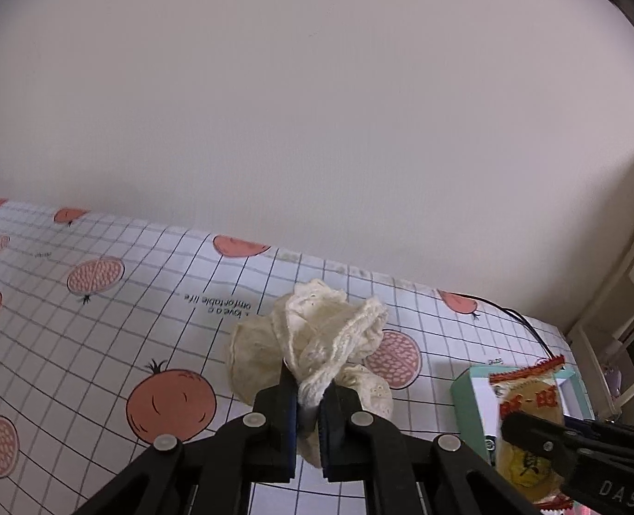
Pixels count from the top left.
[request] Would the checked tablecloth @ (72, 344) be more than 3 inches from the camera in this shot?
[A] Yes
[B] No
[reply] A
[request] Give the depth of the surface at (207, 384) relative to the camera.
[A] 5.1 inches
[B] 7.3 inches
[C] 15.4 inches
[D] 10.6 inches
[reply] B
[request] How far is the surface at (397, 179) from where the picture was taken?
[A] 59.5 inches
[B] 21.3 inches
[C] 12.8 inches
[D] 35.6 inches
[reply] C
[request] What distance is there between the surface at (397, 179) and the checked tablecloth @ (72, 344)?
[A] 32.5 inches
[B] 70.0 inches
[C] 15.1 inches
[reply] C
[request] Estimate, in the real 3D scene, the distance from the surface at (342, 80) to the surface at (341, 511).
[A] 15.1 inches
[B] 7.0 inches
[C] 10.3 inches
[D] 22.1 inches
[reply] A
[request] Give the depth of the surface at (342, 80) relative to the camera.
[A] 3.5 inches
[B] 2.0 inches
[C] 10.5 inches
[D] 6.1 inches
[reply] C
